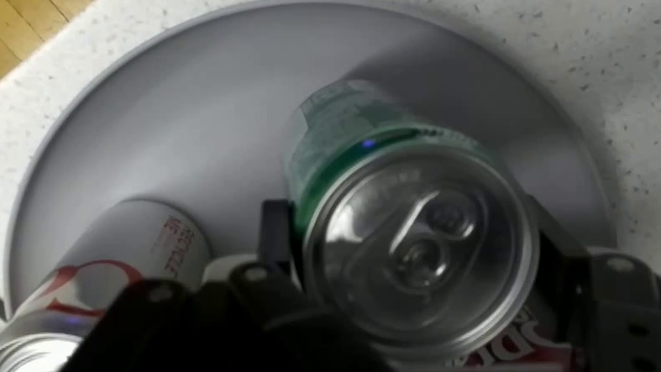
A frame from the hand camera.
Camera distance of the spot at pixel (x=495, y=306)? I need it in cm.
Approx. 15.3 cm.
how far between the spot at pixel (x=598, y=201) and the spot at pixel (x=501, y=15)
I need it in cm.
Approx. 8.8 cm.
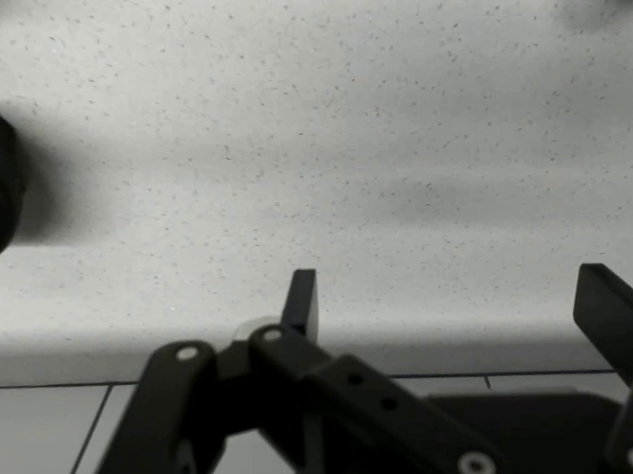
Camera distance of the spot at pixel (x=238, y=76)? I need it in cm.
Approx. 33.7 cm.
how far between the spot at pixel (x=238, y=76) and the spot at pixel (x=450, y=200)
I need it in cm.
Approx. 19.2 cm.
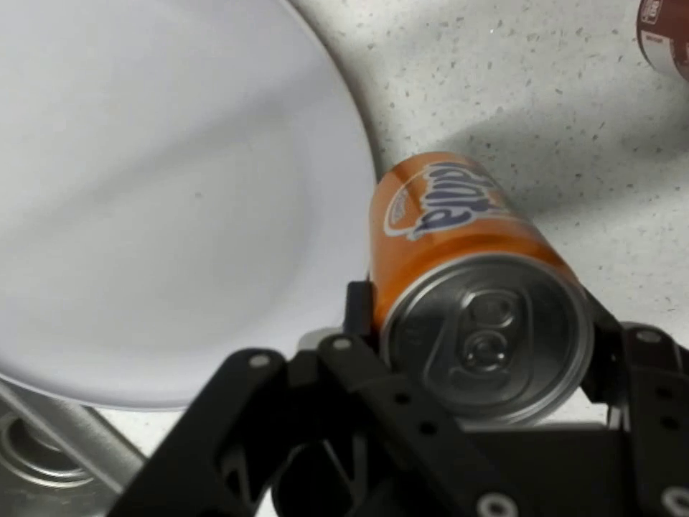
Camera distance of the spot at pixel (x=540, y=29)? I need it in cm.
Approx. 22.5 cm.
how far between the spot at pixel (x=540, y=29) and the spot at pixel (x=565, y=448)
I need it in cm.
Approx. 19.6 cm.
